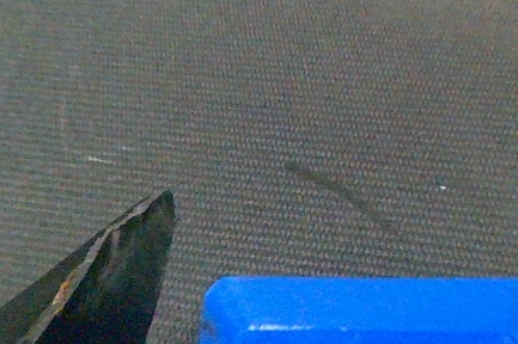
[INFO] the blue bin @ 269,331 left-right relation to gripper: left
